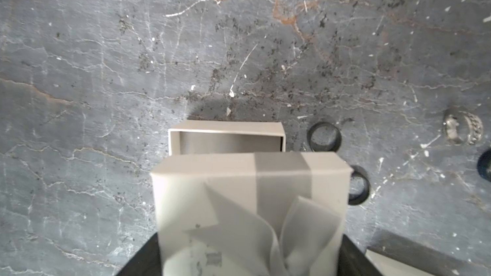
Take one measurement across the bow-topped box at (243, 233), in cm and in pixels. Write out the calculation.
True size ≈ 6.7 cm
Edges: (158, 233), (342, 233)
Size in the image = 342 - 158 = 184 px
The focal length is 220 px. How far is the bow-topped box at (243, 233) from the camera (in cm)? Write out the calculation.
Distance from the camera = focal length · true size / size in the image = 220 · 6.7 / 184 = 8.0 cm
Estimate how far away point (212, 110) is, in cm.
16.1
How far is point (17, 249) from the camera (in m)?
0.187
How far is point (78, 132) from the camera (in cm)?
16.7
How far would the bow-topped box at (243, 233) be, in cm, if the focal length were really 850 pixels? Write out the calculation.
Distance from the camera = focal length · true size / size in the image = 850 · 6.7 / 184 = 31.0 cm
